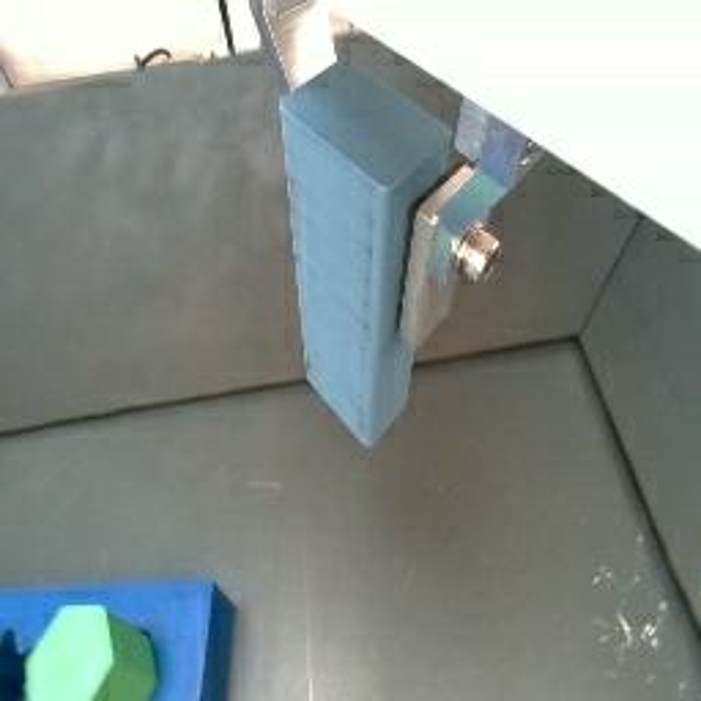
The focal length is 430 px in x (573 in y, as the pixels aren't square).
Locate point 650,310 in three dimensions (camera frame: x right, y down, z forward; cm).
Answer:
(23.8, -2.5, 32.8)

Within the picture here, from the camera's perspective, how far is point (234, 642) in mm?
290

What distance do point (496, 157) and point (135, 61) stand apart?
2.639 feet

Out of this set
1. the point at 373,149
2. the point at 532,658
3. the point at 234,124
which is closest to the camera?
the point at 373,149

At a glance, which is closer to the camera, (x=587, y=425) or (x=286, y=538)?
(x=286, y=538)

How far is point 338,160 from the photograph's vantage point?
0.11 meters

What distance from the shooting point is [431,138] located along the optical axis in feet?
0.37

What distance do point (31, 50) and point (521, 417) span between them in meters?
0.88

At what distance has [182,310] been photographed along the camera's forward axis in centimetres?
36.5

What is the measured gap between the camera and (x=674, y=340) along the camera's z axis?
30.8 cm

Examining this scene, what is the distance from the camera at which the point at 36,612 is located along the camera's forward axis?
0.855ft

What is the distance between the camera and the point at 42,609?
0.855ft

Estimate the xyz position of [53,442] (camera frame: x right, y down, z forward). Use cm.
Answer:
(-25.5, 5.9, 37.5)

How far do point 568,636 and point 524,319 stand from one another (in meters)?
0.19

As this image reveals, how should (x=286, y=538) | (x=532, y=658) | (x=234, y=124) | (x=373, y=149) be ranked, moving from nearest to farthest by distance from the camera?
(x=373, y=149)
(x=532, y=658)
(x=286, y=538)
(x=234, y=124)

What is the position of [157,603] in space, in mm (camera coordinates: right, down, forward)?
(-112, 114, 258)

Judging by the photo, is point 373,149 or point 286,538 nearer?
point 373,149

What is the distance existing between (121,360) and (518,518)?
1.110 feet

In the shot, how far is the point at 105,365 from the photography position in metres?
0.37

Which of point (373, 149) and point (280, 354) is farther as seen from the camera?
point (280, 354)

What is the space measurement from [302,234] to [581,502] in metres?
0.28

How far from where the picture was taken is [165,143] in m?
0.34

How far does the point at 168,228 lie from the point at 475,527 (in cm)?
30.0
